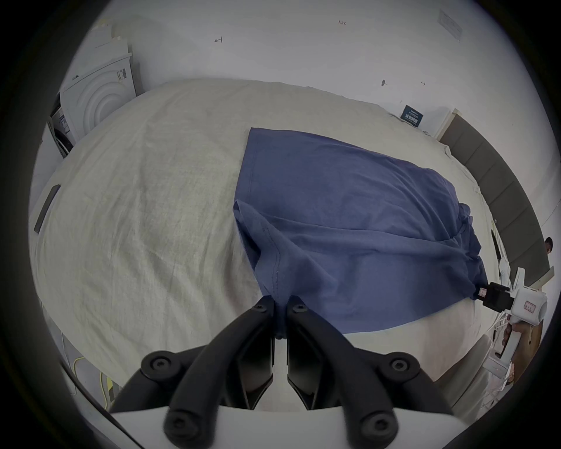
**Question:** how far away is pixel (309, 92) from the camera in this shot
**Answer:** Approximately 59.8 centimeters.

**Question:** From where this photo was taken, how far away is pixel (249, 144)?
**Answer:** Approximately 27.7 centimeters.

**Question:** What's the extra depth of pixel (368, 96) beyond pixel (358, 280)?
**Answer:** Approximately 54.5 centimeters.

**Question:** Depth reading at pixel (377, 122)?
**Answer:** Approximately 51.8 centimeters.

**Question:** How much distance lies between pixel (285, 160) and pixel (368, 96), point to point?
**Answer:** Approximately 98.0 centimeters.

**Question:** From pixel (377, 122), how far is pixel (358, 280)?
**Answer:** Approximately 66.9 centimeters.

